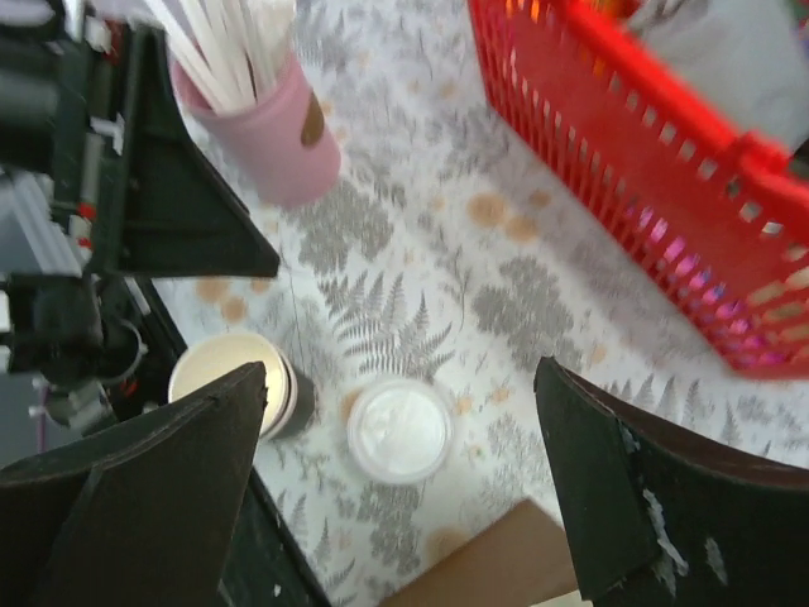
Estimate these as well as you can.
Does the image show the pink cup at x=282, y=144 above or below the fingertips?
Above.
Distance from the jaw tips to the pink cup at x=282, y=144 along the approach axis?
32.4 cm.
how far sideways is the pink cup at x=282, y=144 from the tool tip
Left: 11.2 cm.
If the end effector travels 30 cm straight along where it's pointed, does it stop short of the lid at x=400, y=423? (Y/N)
N.
